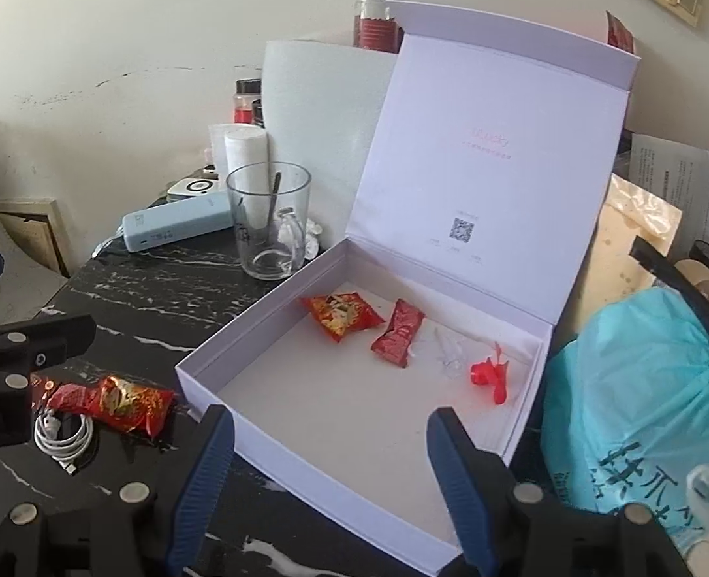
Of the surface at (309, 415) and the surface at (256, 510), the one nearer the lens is the surface at (256, 510).
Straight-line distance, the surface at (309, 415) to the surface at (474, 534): 24.8 centimeters.
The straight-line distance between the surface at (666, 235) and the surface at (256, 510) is 37.4 centimeters.
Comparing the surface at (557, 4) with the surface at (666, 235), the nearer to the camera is the surface at (666, 235).
